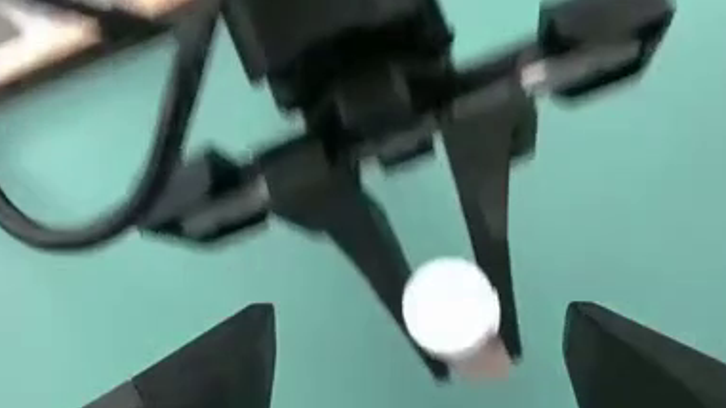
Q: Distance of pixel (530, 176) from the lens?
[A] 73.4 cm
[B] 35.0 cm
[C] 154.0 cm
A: [B] 35.0 cm
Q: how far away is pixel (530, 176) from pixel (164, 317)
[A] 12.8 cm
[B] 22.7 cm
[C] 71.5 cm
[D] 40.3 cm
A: [B] 22.7 cm
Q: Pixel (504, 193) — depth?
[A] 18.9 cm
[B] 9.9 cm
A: [A] 18.9 cm
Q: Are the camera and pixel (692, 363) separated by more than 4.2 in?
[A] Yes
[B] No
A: [B] No
